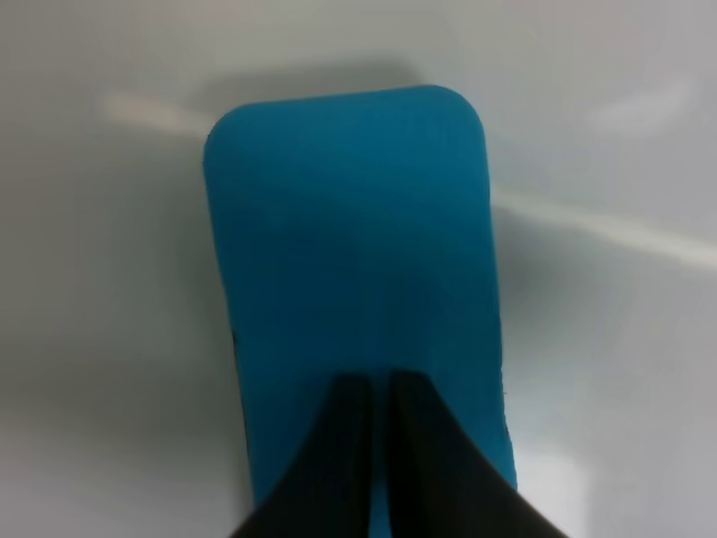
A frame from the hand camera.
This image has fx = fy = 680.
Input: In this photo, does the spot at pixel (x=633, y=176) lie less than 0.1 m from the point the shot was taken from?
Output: no
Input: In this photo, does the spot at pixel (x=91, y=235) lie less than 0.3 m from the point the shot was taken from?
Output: yes
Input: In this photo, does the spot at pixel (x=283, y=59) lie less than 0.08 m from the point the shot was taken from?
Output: no
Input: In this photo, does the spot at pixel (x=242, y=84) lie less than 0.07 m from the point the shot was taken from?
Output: no
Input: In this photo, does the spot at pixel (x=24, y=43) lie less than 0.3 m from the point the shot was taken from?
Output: yes
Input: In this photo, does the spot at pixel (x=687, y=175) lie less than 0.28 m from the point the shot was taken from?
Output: yes
